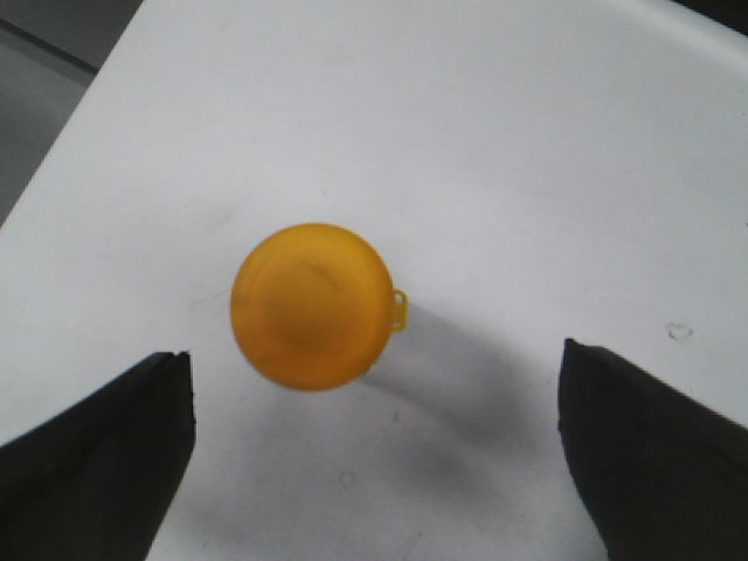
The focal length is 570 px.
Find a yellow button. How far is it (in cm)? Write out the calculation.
Position in the image: (318, 306)
Endpoints: (255, 365), (372, 248)
Apparent size = √((372 − 255)² + (365 − 248)²) = 165 px
Physical size ≈ 3.8 cm
Distance = focal length × physical size ÷ apparent size = 570 × 3.8 ÷ 165 = 13.1 cm
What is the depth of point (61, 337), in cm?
20.0
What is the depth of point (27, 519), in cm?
6.3
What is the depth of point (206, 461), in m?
0.20
